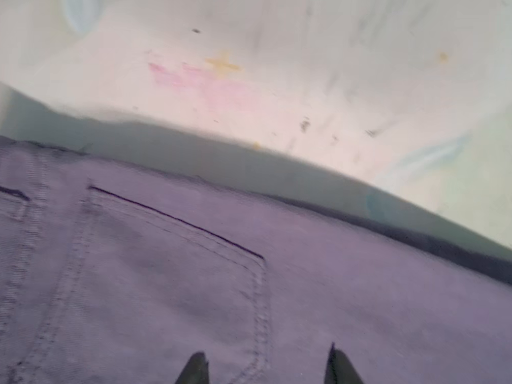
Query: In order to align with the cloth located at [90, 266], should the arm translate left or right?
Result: Left.
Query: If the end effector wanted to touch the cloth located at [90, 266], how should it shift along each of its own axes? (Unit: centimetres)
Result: Left by 11.3 cm / down by 6.8 cm / forward by 10.2 cm.
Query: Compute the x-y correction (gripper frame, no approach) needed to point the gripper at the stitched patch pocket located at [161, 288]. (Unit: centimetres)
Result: Left by 6.9 cm / down by 8.0 cm.
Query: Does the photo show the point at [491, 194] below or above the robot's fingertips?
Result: Above.
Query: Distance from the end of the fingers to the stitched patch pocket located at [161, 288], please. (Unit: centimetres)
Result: Approx. 14.3 cm.
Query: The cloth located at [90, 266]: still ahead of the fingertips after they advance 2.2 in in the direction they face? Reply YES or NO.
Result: YES.
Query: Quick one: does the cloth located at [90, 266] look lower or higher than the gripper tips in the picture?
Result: Higher.
